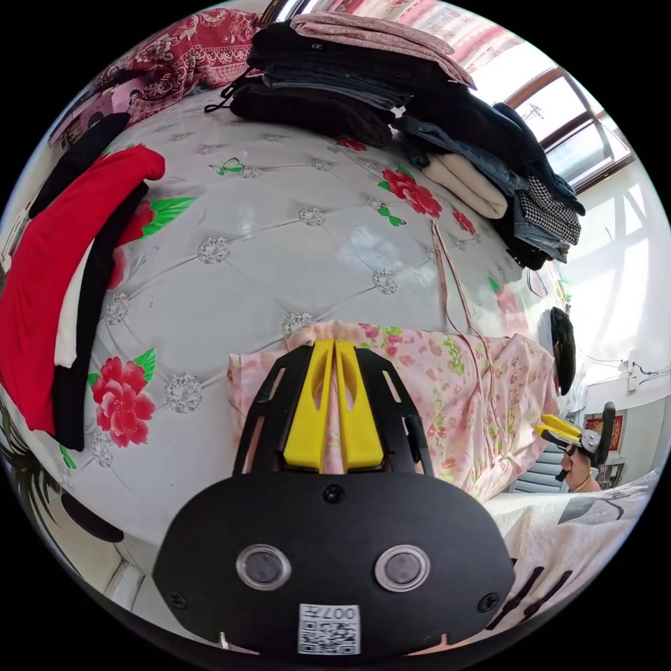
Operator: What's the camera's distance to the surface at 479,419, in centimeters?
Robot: Approx. 22.7 centimeters.
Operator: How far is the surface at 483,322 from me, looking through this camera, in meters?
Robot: Approx. 0.272 meters.
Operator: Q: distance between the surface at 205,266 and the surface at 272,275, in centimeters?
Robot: Approx. 6.6 centimeters.
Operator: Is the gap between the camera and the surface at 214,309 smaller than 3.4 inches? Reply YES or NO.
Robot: NO.
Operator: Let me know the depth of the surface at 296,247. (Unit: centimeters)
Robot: Approx. 18.6 centimeters.
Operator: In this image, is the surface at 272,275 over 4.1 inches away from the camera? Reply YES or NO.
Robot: YES.
